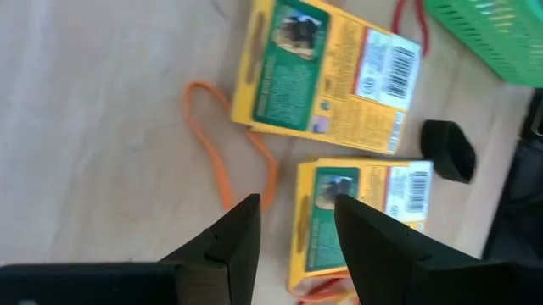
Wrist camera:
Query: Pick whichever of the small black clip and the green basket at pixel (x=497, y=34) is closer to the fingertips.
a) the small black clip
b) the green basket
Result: a) the small black clip
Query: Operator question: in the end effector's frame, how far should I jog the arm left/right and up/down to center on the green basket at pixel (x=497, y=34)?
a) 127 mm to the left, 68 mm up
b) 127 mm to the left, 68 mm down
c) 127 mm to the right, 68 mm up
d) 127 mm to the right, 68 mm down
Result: c) 127 mm to the right, 68 mm up
